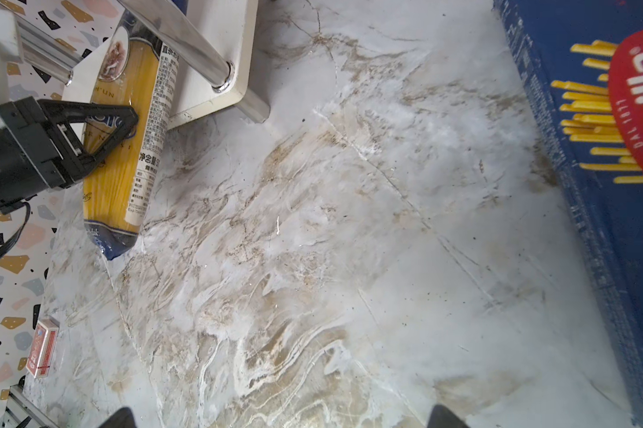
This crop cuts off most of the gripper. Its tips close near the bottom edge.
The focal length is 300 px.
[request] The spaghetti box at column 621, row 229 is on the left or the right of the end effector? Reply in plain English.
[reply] With the gripper as reference, the spaghetti box at column 621, row 229 sits to the right.
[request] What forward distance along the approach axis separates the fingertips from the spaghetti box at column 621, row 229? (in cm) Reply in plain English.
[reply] Along where the gripper points, the separation between its tips and the spaghetti box at column 621, row 229 is 6.6 centimetres.
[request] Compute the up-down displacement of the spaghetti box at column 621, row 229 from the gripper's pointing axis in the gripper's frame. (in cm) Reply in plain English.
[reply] In the wrist view, the vertical jog that puts the tool tip in line with the spaghetti box at column 621, row 229 is 3.3 centimetres up.
